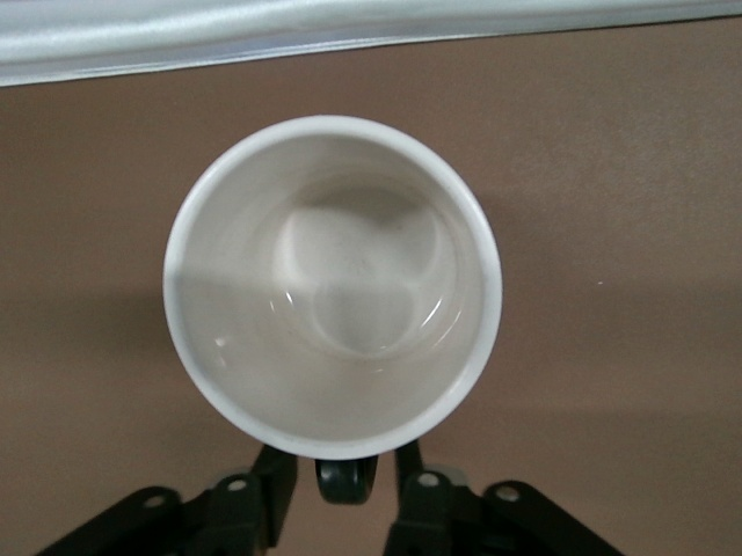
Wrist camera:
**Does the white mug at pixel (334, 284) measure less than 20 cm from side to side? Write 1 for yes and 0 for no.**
1

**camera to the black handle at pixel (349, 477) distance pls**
approximately 13.8 cm

